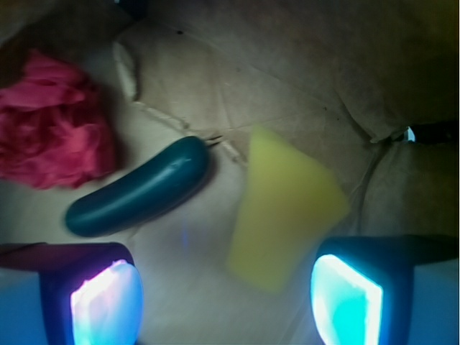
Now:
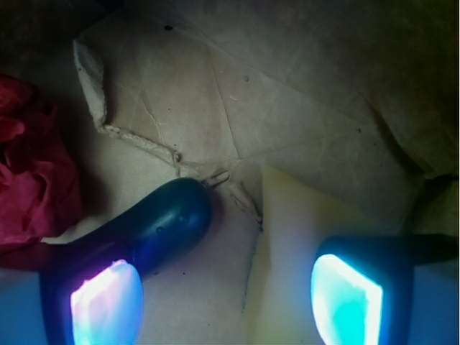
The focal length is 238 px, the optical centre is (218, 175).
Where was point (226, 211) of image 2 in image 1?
[221, 167]
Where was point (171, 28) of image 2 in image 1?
[182, 32]
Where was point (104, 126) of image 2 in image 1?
[134, 102]
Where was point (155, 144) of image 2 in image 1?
[169, 116]
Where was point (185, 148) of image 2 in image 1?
[191, 120]
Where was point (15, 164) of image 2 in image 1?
[75, 122]
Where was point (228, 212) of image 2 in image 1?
[222, 168]
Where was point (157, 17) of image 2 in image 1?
[172, 24]
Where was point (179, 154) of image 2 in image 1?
[186, 124]
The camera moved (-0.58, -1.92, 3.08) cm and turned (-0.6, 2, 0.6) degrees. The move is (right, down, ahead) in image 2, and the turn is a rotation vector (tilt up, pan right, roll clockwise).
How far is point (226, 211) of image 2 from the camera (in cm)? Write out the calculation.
Match in image 1: (221, 167)
Lens distortion: small
Corrected for the turn = (221, 167) rotated by (0.6, -2, -0.6) degrees = (213, 165)
Parallax in y = 165 − 211 = -46 px
Pixels from centre = 165 − 175 = -10 px
Depth = (focal length × move down − pixels from centre × move ahead) ÷ parallax = (238 × (-1.92) − (-10) × 3.08) ÷ (-46) = (-456.96 − (-30.8)) ÷ (-46) = -426.16 ÷ (-46) = 9.3 cm
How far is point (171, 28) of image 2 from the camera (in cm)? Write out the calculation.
Match in image 1: (182, 32)
Lens distortion: too large to triangulate
Estimated depth ≈ 9.7 cm
